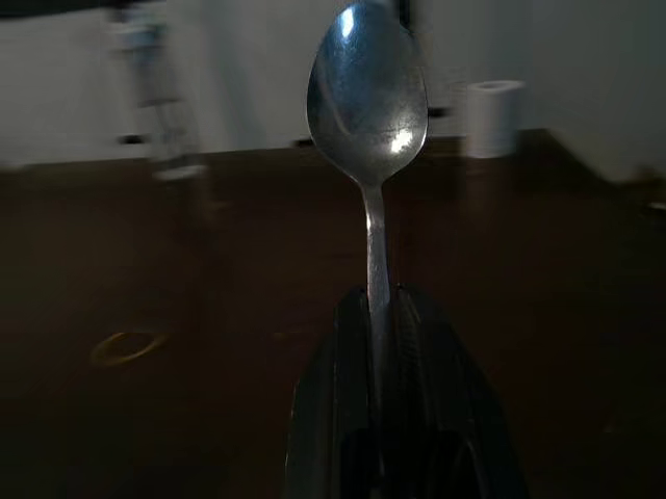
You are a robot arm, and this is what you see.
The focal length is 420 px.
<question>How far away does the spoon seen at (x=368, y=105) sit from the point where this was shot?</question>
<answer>Somewhere near 12.7 cm.</answer>
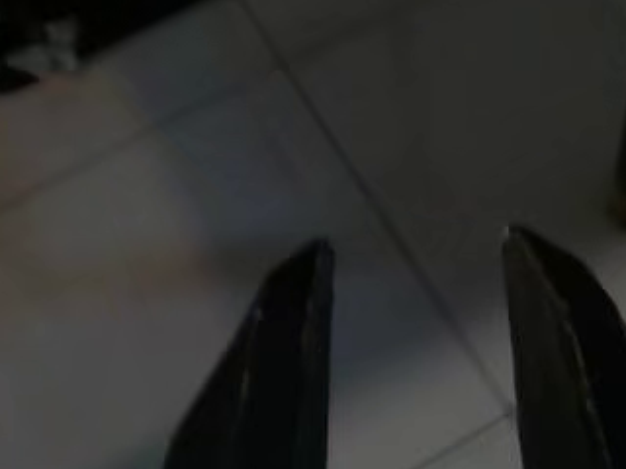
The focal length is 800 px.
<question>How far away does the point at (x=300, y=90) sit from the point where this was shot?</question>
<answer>Somewhere near 105.0 cm.</answer>
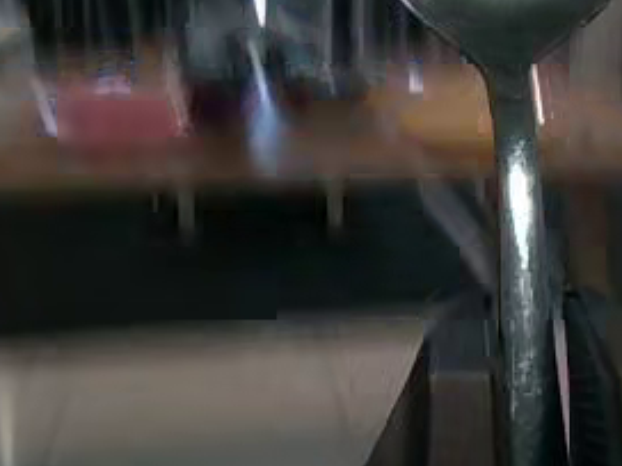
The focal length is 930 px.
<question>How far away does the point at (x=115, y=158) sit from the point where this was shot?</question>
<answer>Somewhere near 101.1 cm.</answer>
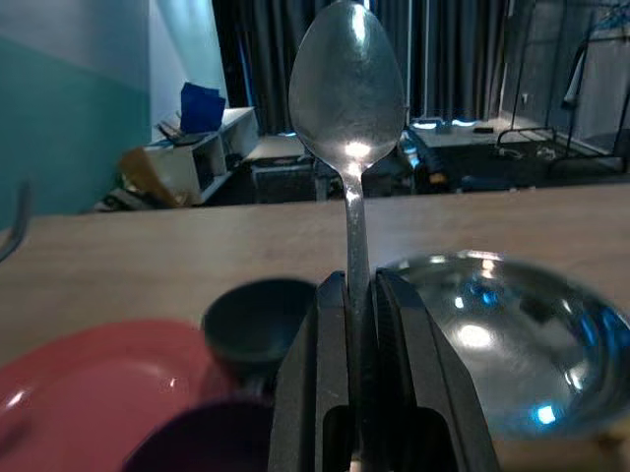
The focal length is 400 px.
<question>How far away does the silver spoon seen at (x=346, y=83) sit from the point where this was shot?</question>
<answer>Somewhere near 13.8 cm.</answer>
